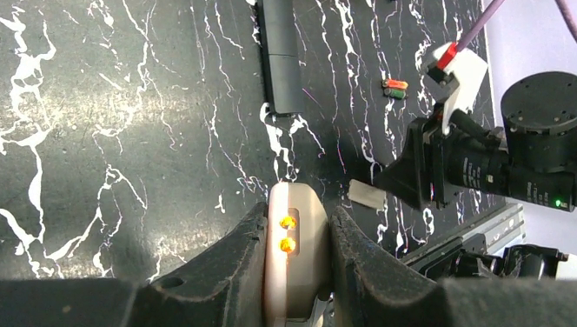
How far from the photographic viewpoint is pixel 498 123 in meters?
0.73

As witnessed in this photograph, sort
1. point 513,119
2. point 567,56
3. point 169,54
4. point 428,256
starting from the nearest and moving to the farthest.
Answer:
1. point 513,119
2. point 169,54
3. point 428,256
4. point 567,56

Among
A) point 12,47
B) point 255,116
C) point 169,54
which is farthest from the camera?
point 255,116

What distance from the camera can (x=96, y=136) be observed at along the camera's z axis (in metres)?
0.27

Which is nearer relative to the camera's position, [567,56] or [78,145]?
[78,145]

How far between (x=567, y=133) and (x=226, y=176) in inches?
10.44

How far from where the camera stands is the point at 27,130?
242 millimetres

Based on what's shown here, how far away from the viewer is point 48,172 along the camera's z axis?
0.25 meters

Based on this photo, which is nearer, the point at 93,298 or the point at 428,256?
the point at 93,298

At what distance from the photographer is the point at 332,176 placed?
414 mm

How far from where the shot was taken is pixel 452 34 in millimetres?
605

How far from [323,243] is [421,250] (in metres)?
0.44

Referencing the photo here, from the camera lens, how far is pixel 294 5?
0.39 m

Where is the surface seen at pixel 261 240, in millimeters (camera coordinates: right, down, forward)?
(-8, 22, 106)

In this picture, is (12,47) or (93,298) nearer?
(93,298)

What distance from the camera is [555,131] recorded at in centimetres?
25.1

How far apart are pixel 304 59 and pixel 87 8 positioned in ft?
0.66

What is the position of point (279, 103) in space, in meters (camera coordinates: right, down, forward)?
(-0.008, -0.057, 0.357)

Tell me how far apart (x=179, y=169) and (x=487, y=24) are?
2.382ft

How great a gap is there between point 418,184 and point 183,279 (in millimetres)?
342

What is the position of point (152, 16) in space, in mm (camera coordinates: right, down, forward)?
(-105, -113, 295)

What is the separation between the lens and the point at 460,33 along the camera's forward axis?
62.4 centimetres

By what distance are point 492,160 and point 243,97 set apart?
0.760 ft
